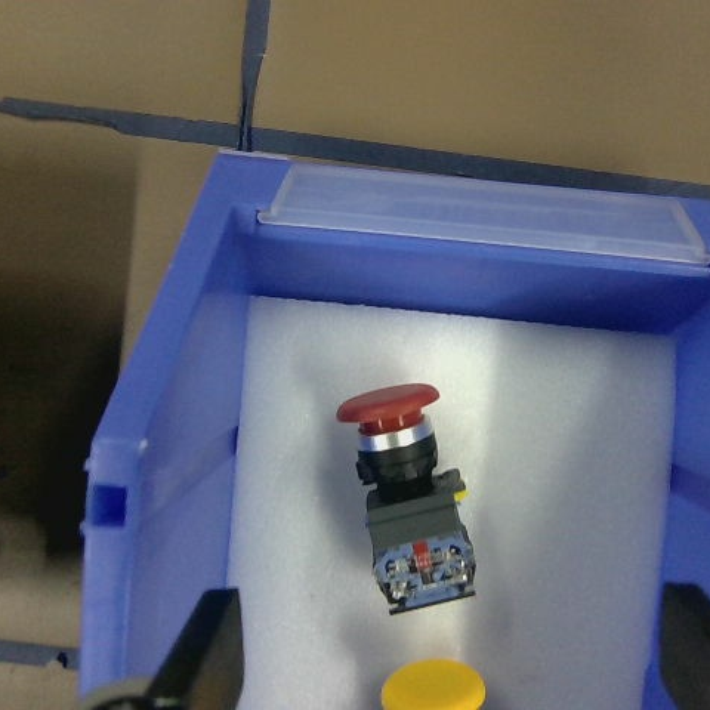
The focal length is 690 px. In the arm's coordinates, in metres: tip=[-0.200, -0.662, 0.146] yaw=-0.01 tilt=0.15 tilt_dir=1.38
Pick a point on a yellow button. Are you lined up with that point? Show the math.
Yellow button: at (438, 684)
Where the gripper would land: (424, 525)
Offset right in the image ≈ 0.005 m
Offset up in the image ≈ -0.063 m
Image right, in the arm's axes = (cos(yaw), sin(yaw)) = (cos(-0.01), sin(-0.01)) = (1.000, -0.010)
Image up, in the arm's axes = (-sin(yaw), cos(yaw)) = (0.010, 1.000)
Move = offset right × image right + offset up × image up = 0.005 × (1.000, -0.010) + (-0.063) × (0.010, 1.000) = (0.004, -0.063) m
New position = tip + move = (-0.200, -0.662) + (0.004, -0.063) = (-0.196, -0.725) m
Distance to move = √(0.004² + (-0.063)²) = 0.063 m
Lined up (within 0.02 m)? 0.063 ≥ 0.02, so no
